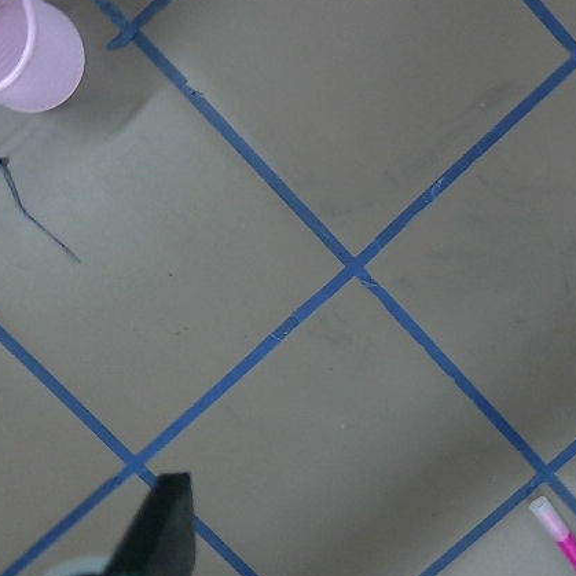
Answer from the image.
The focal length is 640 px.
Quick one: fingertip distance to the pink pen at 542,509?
Around 433 mm.

